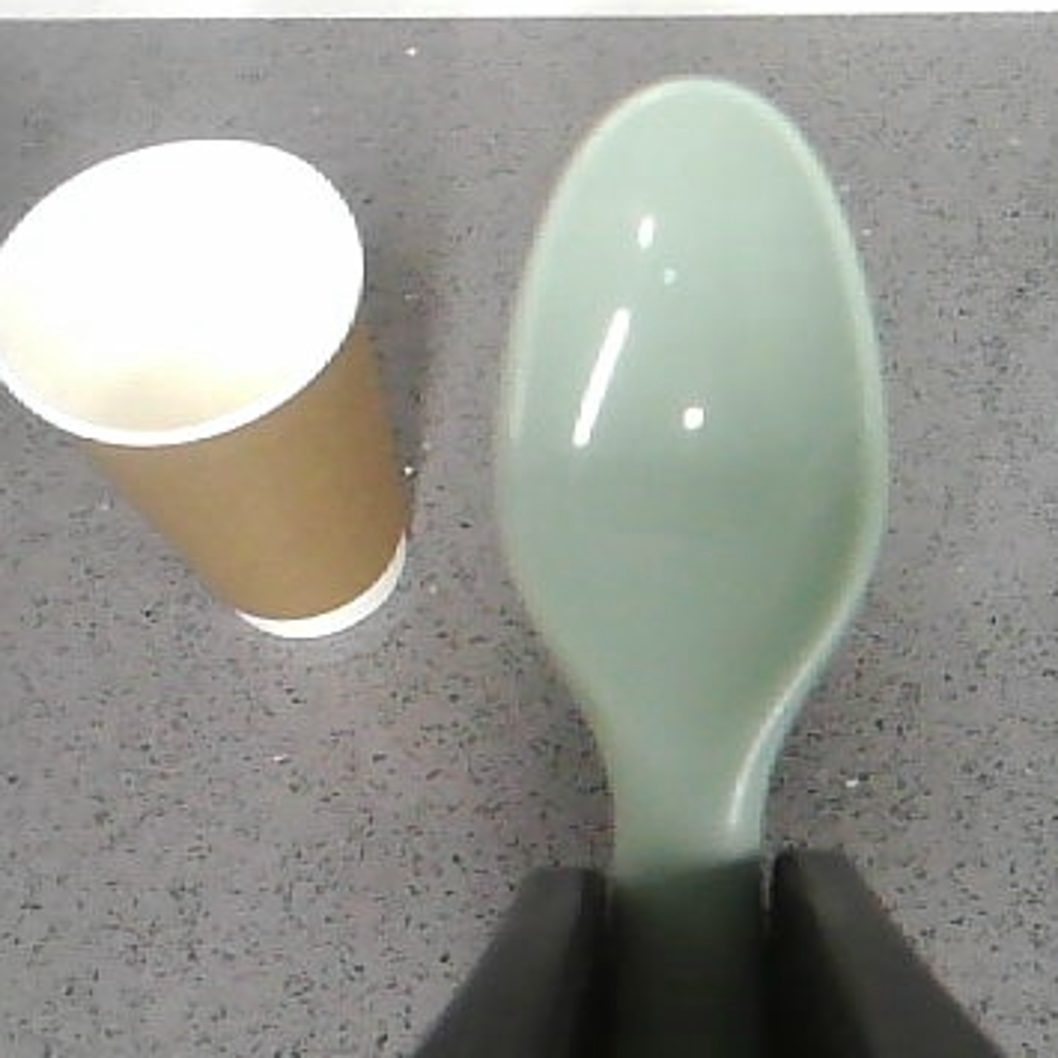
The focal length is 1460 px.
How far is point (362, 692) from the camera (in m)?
0.439
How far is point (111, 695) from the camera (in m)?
0.441
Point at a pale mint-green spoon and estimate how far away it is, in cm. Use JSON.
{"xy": [695, 406], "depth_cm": 15.8}
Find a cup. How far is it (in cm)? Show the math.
Position in the image: (171, 302)
Opposite edges: (66, 183), (408, 524)
Size in the image = √((408 − 66)² + (524 − 183)²) = 483 px
Real size ≈ 13.1 cm
Distance from the camera = focal length × real size ÷ size in the image = 1460 × 13.1 ÷ 483 = 39.6 cm
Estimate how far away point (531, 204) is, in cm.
53.1
